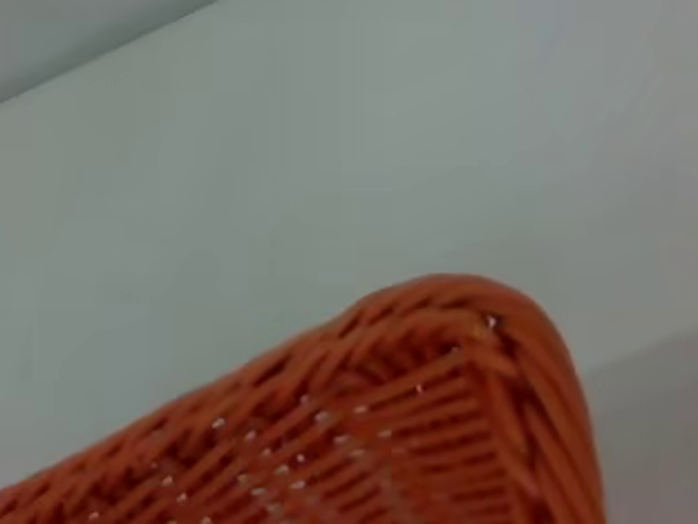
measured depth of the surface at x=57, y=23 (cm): 59
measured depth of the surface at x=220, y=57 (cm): 54
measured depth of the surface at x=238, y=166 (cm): 49
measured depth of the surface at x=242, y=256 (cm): 46
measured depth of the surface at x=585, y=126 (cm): 41
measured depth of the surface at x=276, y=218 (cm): 47
